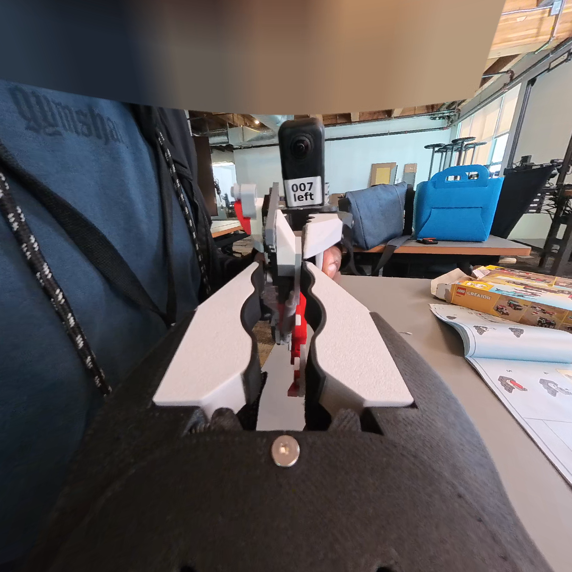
whats closer to the camera the spot at <12, 513> or the spot at <472, 197> The spot at <12, 513>.
Say the depth of the spot at <84, 329>. A rough figure will do. Approximately 14 cm.
Along the optical axis, what's the offset from the spot at <284, 327> to the spot at <298, 233>? A rough figure will do. Approximately 5 cm.
How far into the scene is the spot at <158, 255>, counting from the camera? A rough figure will do. Approximately 21 cm.
